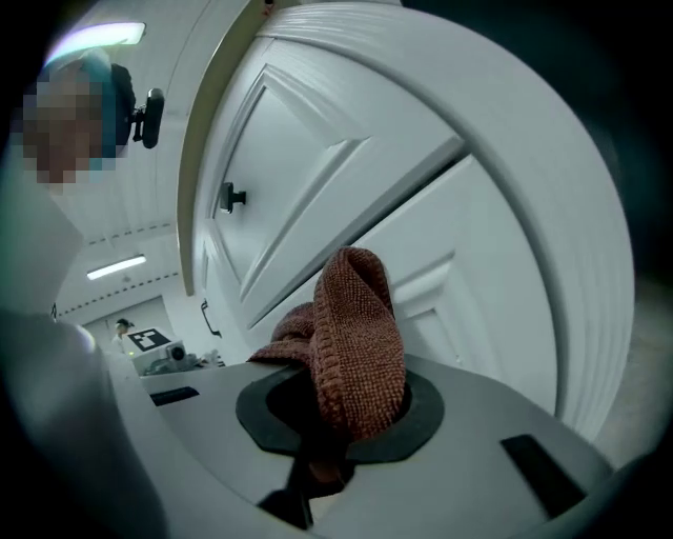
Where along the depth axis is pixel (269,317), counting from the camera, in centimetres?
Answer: ~14.7 centimetres.
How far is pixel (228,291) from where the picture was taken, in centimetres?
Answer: ~21.0 centimetres.
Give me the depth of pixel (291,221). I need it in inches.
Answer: ~3.9 inches.
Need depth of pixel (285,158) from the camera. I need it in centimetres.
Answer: ~9.6 centimetres.
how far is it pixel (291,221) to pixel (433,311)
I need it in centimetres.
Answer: ~9.6 centimetres.
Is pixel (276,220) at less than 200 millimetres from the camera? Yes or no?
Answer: Yes.
